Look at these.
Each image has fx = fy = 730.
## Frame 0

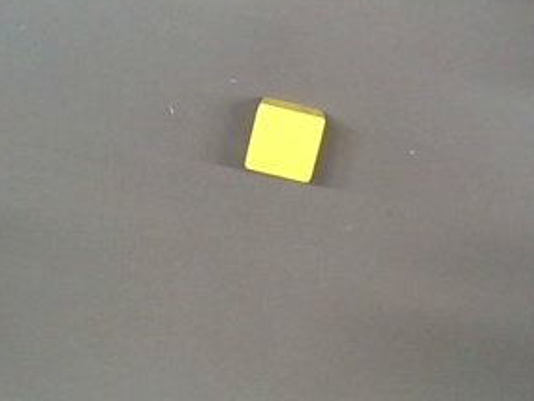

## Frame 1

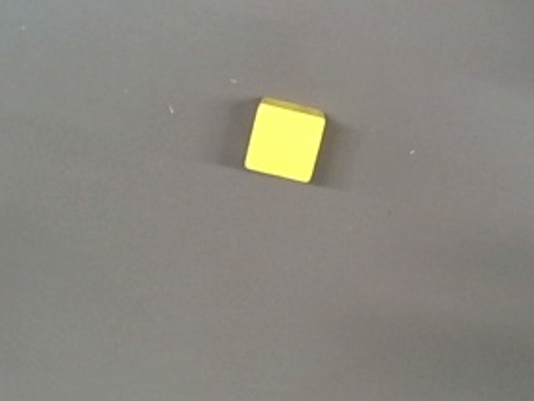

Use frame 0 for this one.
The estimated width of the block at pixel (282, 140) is 5.2 centimeters.
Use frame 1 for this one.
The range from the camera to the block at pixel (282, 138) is 53.1 centimeters.
